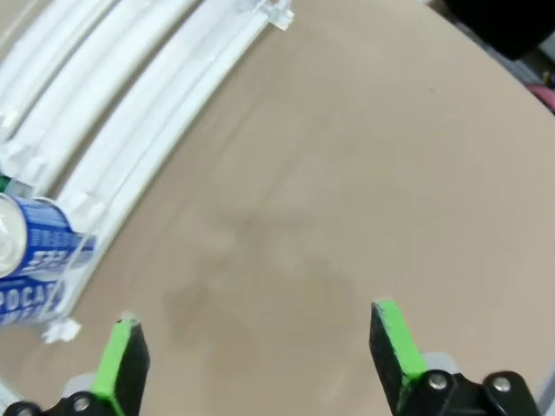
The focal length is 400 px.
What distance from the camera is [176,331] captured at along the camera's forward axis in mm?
339

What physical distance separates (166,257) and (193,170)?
0.263 ft

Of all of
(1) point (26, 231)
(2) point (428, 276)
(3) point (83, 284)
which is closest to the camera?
(1) point (26, 231)

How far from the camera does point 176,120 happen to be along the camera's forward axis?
34.7 cm

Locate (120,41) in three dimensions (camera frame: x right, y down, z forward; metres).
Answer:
(-0.154, -0.163, 0.349)

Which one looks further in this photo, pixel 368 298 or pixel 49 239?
pixel 368 298

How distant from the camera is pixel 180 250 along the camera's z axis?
1.136ft

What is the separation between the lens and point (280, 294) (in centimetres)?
35.2

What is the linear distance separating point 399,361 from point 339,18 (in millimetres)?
371

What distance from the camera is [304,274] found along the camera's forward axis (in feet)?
1.17

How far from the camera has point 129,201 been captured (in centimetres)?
33.6

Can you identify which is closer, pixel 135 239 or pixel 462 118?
pixel 135 239

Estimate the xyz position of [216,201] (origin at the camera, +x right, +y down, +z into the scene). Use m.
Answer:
(-0.054, -0.005, 0.353)

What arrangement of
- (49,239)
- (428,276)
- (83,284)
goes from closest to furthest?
1. (49,239)
2. (83,284)
3. (428,276)

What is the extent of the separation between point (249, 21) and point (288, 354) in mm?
318

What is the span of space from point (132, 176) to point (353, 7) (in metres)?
0.28

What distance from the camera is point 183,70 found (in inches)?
13.92

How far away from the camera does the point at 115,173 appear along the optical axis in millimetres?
337

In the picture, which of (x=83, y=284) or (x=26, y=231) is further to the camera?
(x=83, y=284)

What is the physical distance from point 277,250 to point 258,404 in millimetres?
145

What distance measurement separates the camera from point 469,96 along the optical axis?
393mm

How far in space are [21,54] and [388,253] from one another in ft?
1.39

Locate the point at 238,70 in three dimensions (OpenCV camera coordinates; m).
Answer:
(-0.037, -0.131, 0.367)
